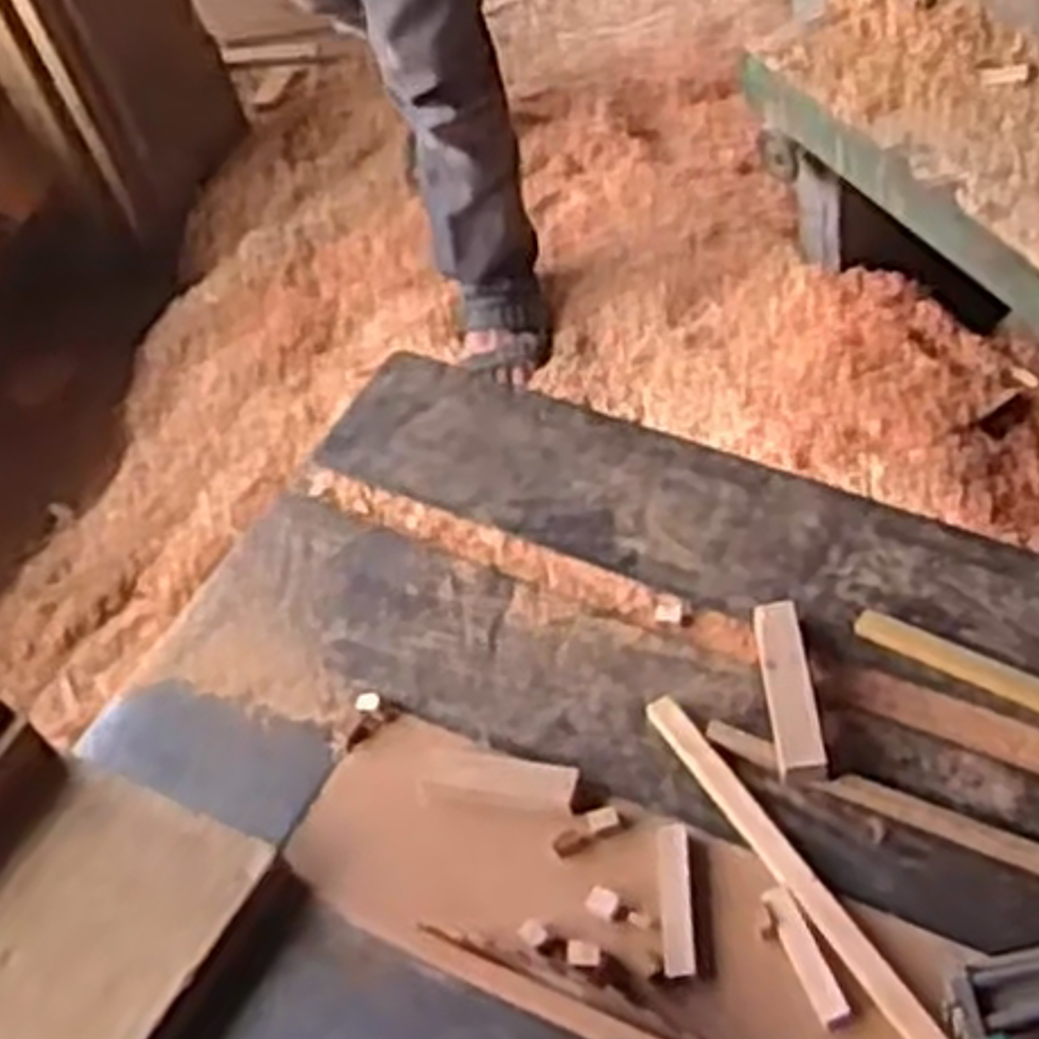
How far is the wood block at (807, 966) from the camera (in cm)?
84.5
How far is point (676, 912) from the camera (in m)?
0.864
